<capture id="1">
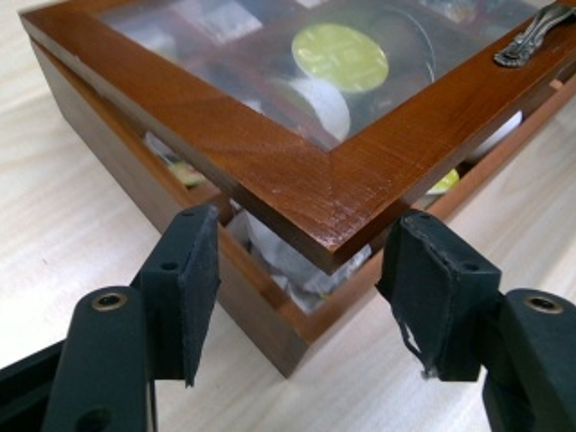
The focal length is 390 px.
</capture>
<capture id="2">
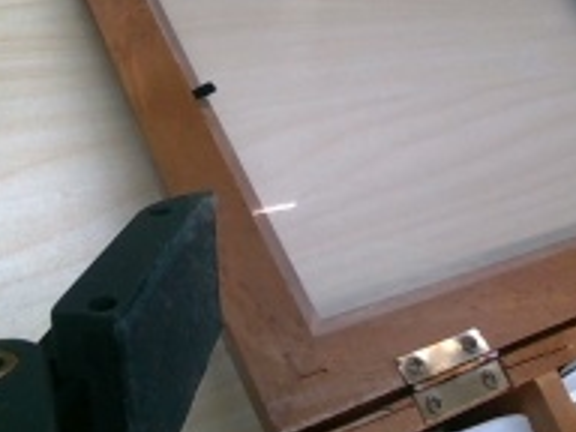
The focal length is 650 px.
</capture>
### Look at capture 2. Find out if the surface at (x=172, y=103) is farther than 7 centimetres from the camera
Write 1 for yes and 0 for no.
1

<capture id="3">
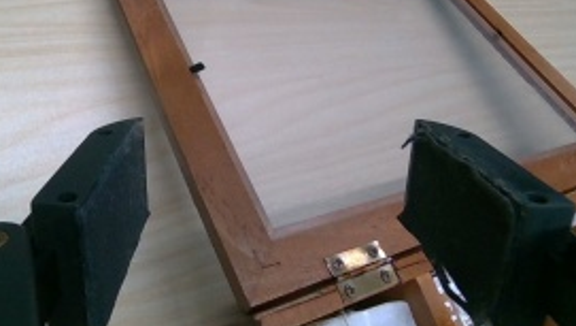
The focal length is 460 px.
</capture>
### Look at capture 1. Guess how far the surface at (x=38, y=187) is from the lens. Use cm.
Around 19.2 centimetres.

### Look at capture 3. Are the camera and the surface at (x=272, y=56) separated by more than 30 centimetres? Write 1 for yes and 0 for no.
0

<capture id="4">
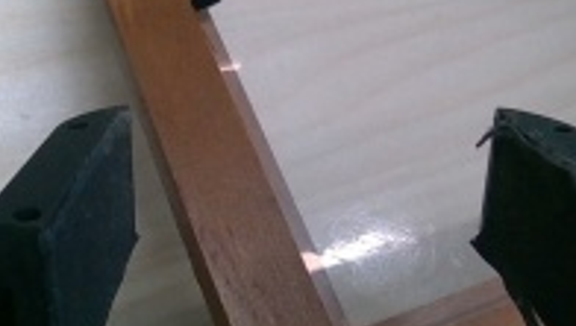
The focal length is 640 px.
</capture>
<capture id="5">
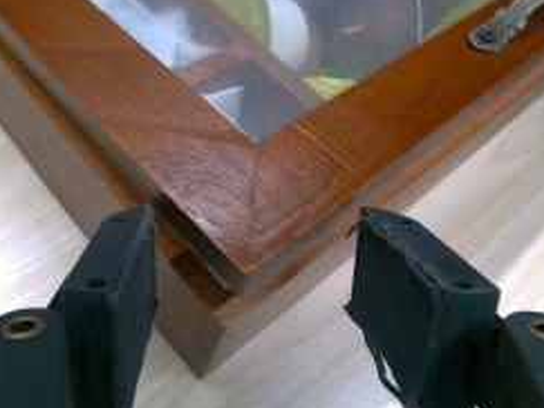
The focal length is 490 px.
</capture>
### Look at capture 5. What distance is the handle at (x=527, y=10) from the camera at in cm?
I'd estimate 16.6 centimetres.

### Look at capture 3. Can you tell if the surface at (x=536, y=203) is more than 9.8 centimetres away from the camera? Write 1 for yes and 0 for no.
0

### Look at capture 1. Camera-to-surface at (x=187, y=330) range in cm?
It's 7.4 centimetres away.

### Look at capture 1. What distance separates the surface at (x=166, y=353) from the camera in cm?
7.5 centimetres from the camera.

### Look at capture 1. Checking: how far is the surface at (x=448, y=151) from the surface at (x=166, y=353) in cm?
They're about 8.5 centimetres apart.

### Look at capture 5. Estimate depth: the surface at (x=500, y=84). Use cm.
It's 14.3 centimetres away.

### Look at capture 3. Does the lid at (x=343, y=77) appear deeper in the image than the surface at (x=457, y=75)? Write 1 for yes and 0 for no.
0

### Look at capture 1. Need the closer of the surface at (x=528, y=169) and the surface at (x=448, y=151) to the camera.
Going with the surface at (x=448, y=151).

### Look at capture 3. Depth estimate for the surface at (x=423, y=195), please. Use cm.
Estimated at 9.9 centimetres.

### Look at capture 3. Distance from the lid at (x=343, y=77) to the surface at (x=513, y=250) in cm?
My estimate is 20.7 centimetres.

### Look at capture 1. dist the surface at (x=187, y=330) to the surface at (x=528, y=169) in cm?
Around 24.1 centimetres, point to point.

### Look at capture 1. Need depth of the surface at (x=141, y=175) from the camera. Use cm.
The depth is 15.7 centimetres.

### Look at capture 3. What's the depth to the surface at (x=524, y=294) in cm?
That's 7.8 centimetres.

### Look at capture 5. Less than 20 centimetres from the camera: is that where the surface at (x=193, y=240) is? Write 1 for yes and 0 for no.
1

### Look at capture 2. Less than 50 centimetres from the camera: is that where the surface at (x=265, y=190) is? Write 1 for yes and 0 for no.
1

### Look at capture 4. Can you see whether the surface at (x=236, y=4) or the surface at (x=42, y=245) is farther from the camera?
the surface at (x=236, y=4)

